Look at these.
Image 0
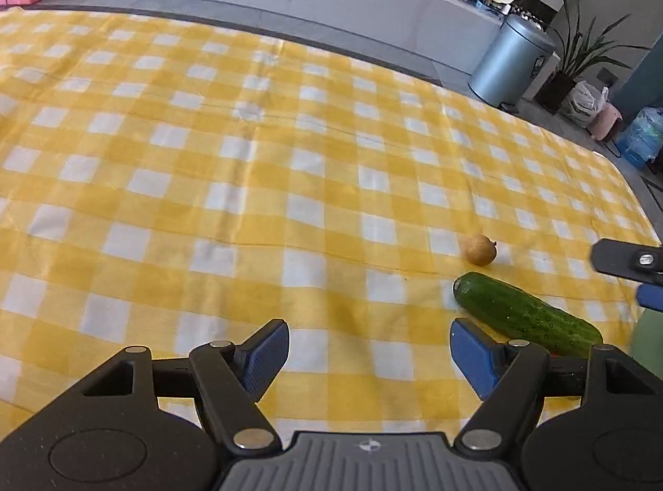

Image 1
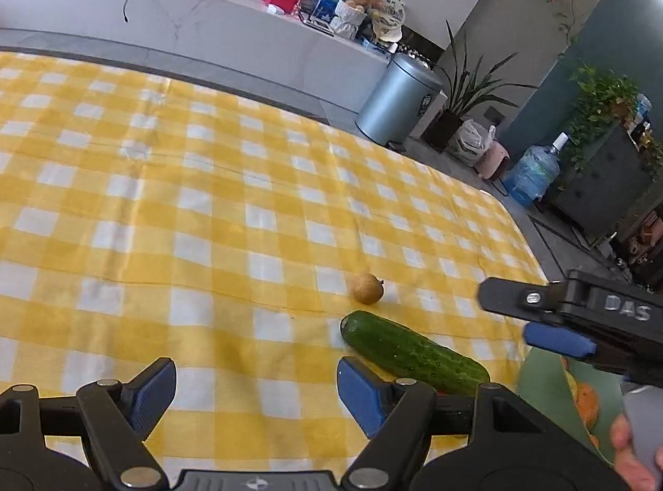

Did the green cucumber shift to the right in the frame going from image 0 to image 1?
no
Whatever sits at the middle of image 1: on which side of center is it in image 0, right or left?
right
